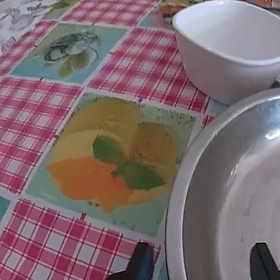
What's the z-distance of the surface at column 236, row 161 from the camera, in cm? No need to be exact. 17cm.
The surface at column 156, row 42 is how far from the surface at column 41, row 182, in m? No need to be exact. Estimated: 0.21m.
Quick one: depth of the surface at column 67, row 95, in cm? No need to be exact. It's roughly 27cm from the lens.
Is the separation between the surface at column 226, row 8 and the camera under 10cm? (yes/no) No.
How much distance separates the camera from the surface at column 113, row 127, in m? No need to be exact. Somewhere near 0.24m.
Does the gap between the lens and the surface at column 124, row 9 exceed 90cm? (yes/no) No.
